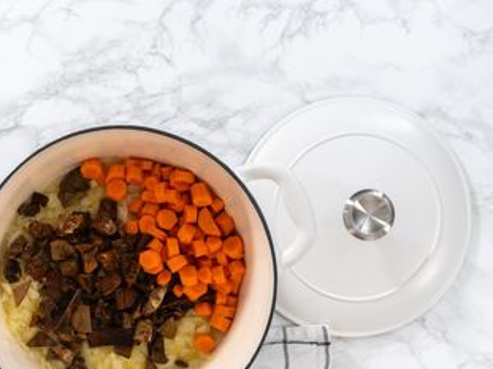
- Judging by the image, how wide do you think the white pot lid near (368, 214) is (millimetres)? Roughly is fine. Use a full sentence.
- The white pot lid near (368, 214) has a width of 234 mm.
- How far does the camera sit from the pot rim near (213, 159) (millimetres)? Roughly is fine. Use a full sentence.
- From the viewpoint of this photo, the pot rim near (213, 159) is 1070 mm away.
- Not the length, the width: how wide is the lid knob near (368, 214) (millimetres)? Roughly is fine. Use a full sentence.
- The breadth of the lid knob near (368, 214) is about 49 mm.
